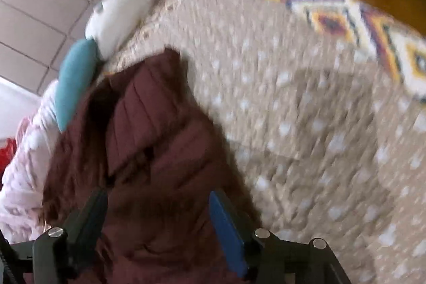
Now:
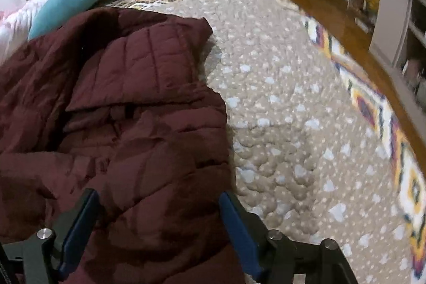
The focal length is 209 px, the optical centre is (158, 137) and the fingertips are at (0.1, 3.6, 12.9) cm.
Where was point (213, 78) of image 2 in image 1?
[197, 89]
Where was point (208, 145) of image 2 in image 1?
[202, 150]
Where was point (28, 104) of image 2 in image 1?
[81, 184]
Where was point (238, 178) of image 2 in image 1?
[238, 162]
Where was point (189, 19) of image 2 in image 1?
[156, 56]
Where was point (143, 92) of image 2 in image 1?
[148, 136]
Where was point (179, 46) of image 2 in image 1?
[156, 86]
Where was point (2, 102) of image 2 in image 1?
[64, 191]
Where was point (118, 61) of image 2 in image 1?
[125, 121]
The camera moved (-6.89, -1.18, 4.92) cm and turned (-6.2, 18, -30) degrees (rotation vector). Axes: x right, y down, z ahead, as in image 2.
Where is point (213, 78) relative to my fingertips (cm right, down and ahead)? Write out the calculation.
Same point in image 1: (197, 89)
Lens distortion: small
Corrected for the turn = (197, 89) rotated by (6.2, -18, 30) degrees = (159, 76)
Disparity in x = 159 - 213 = -54 px
Pixels from centre = 159 - 158 = 1 px
Depth = (focal length * move right - pixels from centre * move ahead) / disparity = (209 * (-6.89) - 1 * 4.92) / (-54) = (-1440.01 - 4.92) / (-54) = -1444.93 / (-54) = 26.8 cm
Right of the camera ~ 7.5 cm
Down from the camera ~ -8.0 cm
Offset = (right, down, depth) - fingertips = (7.5, -8.0, 26.8) - (0.1, 3.6, 12.9) = (7.4, -11.6, 13.9) cm
Is that point where the fingertips would close? no
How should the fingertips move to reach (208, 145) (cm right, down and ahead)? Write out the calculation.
Same point in image 1: (202, 150)
Lens distortion: small
Corrected for the turn = (202, 150) rotated by (6.2, -18, 30) degrees = (132, 131)
Disparity in x = 132 - 208 = -76 px
Pixels from centre = 132 - 158 = -26 px
Depth = (focal length * move right - pixels from centre * move ahead) / disparity = (209 * (-6.89) - (-26) * 4.92) / (-76) = (-1440.01 - (-127.92)) / (-76) = -1312.09 / (-76) = 17.3 cm
Right of the camera = (x - centre x) * depth / focal length = (208 - 158) * 17.3 / 209 = 4.1 cm
Down from the camera = (y - centre y) * depth / focal length = (145 - 137) * 17.3 / 209 = 0.7 cm
Offset = (right, down, depth) - fingertips = (4.1, 0.7, 17.3) - (0.1, 3.6, 12.9) = (4.0, -2.9, 4.4) cm
Is that point where the fingertips would close? no
